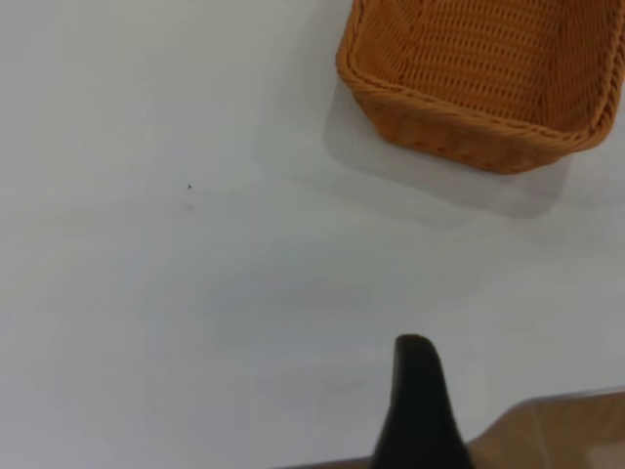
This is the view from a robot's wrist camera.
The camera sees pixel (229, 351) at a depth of 43.1 cm.
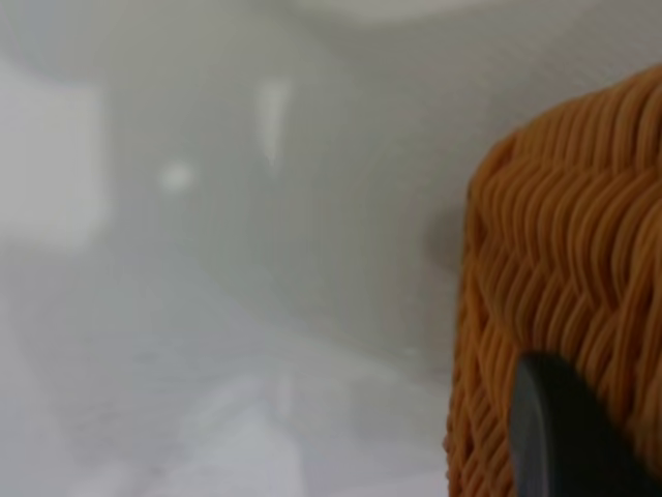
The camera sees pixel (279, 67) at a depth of 21.0 cm.
